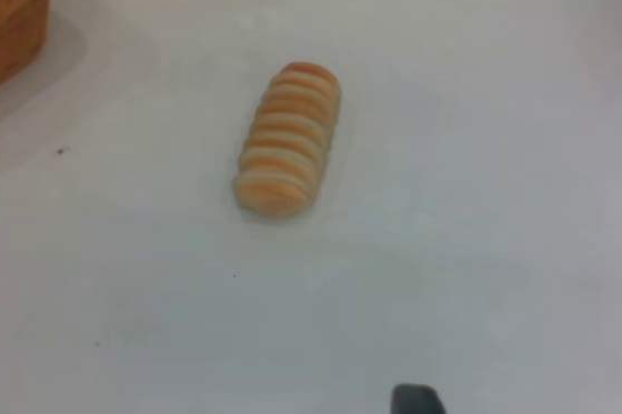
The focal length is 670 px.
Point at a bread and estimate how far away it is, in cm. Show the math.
Location: (286, 149)
Edges: (266, 216), (312, 64)
Size in the image = √((312 − 266)² + (216 − 64)²) = 159 px
Real size ≈ 12.7 cm
Depth = focal length × real size ÷ size in the image = 670 × 12.7 ÷ 159 = 53.5 cm
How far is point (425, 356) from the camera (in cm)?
46.0
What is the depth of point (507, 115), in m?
0.58
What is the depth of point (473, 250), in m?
0.51
